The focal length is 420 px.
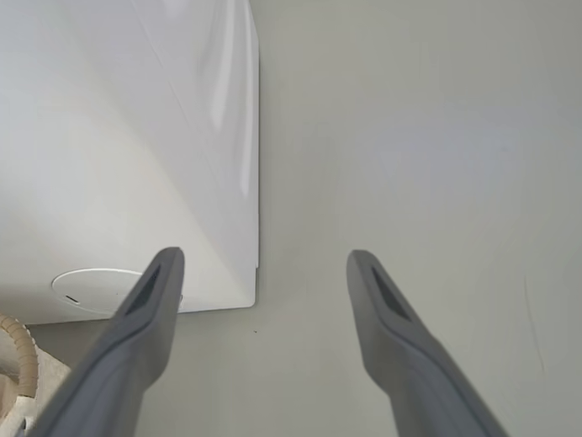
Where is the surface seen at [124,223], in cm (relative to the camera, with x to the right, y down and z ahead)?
(-11.0, 0.4, 27.2)

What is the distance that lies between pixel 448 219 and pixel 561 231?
9.9 centimetres

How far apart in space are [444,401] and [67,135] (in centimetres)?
20.2

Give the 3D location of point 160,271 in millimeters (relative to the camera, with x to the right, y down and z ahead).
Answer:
(-33, 14, 107)

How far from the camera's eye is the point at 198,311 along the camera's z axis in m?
0.405

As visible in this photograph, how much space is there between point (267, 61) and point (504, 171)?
358 millimetres

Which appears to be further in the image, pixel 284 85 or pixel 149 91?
pixel 284 85

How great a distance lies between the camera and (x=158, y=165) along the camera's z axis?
0.232 metres

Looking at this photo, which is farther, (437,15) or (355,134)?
(437,15)

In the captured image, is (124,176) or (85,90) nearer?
(85,90)

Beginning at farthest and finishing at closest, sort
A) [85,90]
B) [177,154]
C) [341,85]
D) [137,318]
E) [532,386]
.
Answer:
[341,85]
[532,386]
[177,154]
[85,90]
[137,318]

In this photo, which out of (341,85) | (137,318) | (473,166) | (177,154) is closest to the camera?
(137,318)

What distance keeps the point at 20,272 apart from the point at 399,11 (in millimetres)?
614

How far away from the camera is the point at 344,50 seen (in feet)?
2.011

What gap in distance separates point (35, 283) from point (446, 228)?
386mm

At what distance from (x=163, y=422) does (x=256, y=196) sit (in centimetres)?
24.0

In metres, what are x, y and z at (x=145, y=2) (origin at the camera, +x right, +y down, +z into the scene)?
(-0.079, -0.118, 0.217)

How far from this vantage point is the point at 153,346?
0.312 ft

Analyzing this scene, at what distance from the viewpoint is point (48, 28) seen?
0.512 ft

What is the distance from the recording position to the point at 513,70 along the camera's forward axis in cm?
53.6

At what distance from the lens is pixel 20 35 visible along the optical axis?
156 millimetres

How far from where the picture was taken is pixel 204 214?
0.292 meters

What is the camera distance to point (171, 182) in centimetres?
24.6
